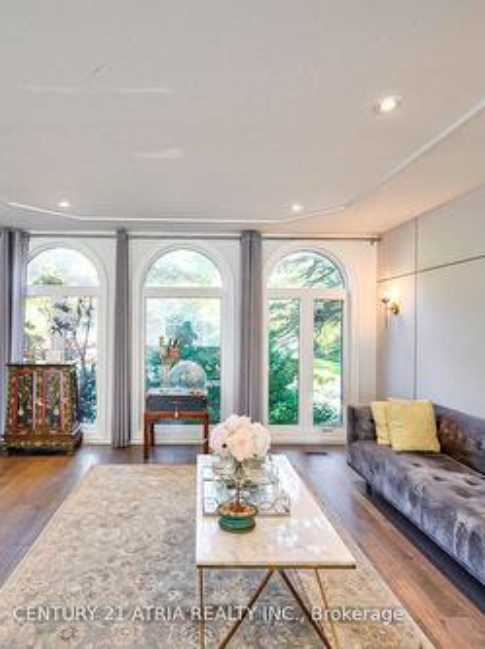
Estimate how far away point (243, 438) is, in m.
2.41
